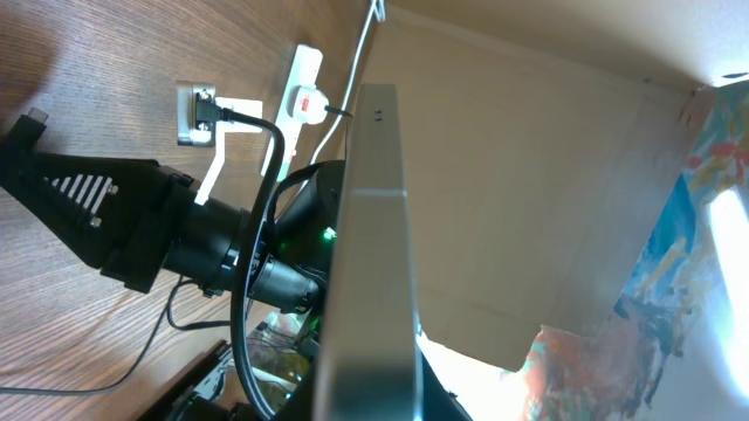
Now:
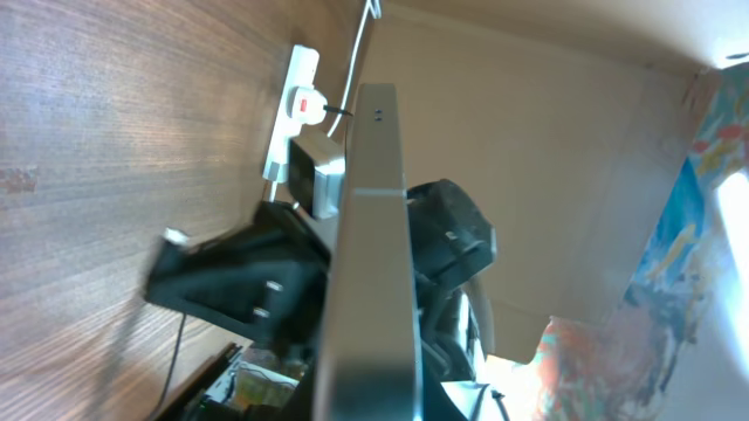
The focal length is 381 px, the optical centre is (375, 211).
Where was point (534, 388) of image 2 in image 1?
[521, 396]
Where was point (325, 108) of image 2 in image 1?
[327, 108]
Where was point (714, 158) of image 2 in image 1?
[707, 174]
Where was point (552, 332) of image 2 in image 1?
[542, 341]
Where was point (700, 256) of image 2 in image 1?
[689, 271]
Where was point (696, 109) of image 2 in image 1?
[692, 125]
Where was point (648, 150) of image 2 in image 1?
[644, 164]
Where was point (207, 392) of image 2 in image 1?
[196, 388]
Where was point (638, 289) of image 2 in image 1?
[628, 301]
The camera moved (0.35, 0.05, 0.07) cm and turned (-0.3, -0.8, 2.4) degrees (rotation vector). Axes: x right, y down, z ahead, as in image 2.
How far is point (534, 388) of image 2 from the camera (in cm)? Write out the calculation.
Match in image 1: (521, 396)
Lens distortion: small
With the camera's turn undone = (521, 396) rotated by (0.3, 0.8, -2.4) degrees = (534, 388)
Shift in x = 534 - 534 = 0 px, too small to triangulate
Depth: about 232.7 cm
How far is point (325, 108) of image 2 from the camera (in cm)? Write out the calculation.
Match in image 1: (327, 108)
Lens distortion: small
With the camera's turn undone = (327, 108) rotated by (0.3, 0.8, -2.4) degrees = (328, 108)
Shift in x = 328 - 325 = 3 px, too small to triangulate
Depth: about 56.9 cm
